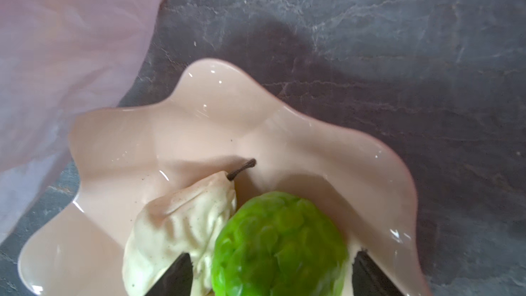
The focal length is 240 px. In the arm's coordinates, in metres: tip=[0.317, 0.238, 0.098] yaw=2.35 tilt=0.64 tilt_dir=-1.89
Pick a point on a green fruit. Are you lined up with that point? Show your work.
Green fruit: at (279, 268)
Spot straight below the gripper: (275, 256)
Gap right in the picture: about 0.002 m
Gap up in the picture: about -0.005 m
Picture right, in the arm's axes = (cos(yaw), sin(yaw)) = (cos(2.35), sin(2.35)) = (-0.703, 0.711)
Picture up, in the arm's axes = (-sin(yaw), cos(yaw)) = (-0.711, -0.703)
Move = gap right * picture right + gap up * picture up = 0.002 * (-0.703, 0.711) + (-0.005) * (-0.711, -0.703) = (0.002, 0.005) m
Target = tip + move = (0.317, 0.238) + (0.002, 0.005) = (0.319, 0.243) m
Length of the move = sqrt(0.002^2 + 0.005^2) = 0.005 m
Lined up (within 0.02 m)? 0.005 < 0.02, so yes
